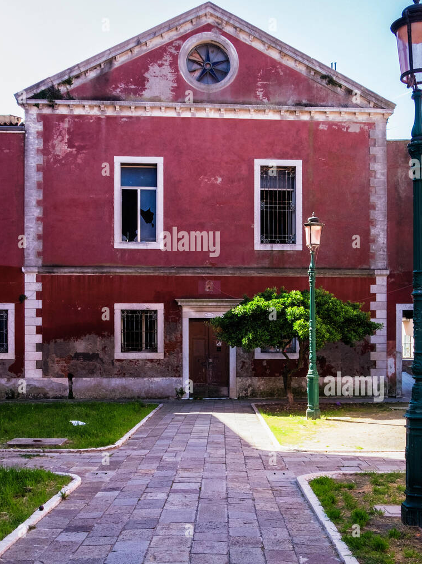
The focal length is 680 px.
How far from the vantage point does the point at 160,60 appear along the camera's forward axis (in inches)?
763

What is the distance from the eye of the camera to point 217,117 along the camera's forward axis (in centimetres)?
1956

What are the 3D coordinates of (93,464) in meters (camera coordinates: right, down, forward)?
(-1.62, 2.51, 9.38)

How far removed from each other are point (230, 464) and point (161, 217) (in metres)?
10.9

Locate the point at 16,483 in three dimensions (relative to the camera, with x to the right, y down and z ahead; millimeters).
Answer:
(-2193, 2280, 7667)

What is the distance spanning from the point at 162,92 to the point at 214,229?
4227mm

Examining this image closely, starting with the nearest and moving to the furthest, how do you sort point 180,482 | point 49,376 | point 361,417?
1. point 180,482
2. point 361,417
3. point 49,376

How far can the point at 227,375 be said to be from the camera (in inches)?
766

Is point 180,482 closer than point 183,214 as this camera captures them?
Yes

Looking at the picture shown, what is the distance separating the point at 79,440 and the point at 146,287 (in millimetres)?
8571

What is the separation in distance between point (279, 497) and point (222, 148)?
1344cm

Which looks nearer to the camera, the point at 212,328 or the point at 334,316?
the point at 334,316

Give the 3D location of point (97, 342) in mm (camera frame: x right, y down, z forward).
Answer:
(-3169, 1703, 18964)

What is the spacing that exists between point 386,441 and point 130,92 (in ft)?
40.4

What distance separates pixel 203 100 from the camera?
64.2 ft

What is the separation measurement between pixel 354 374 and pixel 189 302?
16.9ft

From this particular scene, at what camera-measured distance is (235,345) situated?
16.6 m

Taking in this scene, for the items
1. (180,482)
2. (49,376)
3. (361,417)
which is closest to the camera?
(180,482)

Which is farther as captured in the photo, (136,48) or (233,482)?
(136,48)

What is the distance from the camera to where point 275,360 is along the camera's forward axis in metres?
19.4

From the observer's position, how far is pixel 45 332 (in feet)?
61.9

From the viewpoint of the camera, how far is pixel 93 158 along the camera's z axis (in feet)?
63.0

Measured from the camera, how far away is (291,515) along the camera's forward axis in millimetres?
6879
